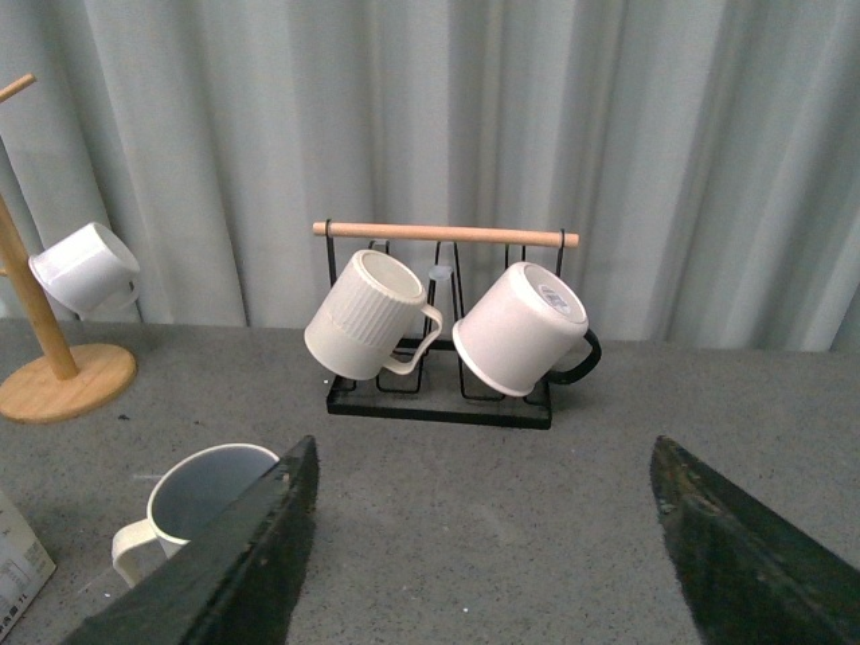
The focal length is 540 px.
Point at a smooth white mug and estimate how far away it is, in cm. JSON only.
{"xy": [518, 329], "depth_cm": 44.0}
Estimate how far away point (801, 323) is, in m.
0.658
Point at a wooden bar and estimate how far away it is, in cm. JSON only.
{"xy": [444, 233], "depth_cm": 50.5}
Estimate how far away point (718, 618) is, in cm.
7.9
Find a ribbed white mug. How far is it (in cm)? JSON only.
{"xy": [366, 315], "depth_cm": 45.7}
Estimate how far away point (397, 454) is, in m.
0.494
